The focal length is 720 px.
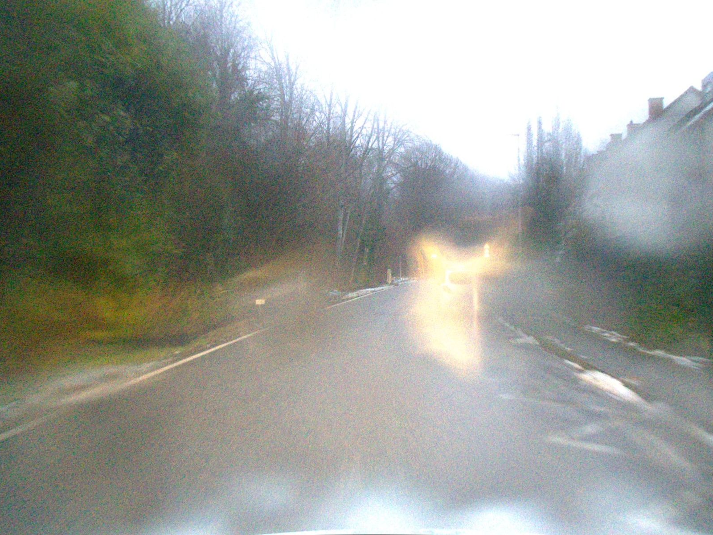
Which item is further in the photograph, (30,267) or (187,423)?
(30,267)

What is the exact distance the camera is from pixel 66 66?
35.3ft

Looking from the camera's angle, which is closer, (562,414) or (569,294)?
(562,414)

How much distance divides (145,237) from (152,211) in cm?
52

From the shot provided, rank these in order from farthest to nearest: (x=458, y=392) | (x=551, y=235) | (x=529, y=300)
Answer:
1. (x=551, y=235)
2. (x=529, y=300)
3. (x=458, y=392)

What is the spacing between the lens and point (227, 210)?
2108 cm

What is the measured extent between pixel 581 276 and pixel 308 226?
22341 mm

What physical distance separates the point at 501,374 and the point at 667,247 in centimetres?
369

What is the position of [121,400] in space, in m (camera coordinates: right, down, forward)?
(-2.77, 1.49, 8.56)

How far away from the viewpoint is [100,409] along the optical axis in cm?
799

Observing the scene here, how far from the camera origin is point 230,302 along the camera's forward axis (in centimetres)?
2663

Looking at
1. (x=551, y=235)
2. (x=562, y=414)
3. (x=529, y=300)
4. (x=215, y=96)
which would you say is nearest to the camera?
(x=562, y=414)

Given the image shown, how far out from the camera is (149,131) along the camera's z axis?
12.9 metres

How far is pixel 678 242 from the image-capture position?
11.5 m

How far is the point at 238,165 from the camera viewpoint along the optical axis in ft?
80.7

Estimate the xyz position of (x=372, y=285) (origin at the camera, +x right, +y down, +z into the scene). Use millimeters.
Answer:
(1470, 1543, 63978)

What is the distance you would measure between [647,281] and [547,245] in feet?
71.1

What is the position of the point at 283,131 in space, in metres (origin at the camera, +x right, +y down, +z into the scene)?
(-2.74, -4.86, 27.00)

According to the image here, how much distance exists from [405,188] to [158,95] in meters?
42.8

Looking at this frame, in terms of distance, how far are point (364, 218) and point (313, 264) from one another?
12938 mm

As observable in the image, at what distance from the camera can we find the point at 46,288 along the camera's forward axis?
449 inches

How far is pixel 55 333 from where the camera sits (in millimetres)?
11991
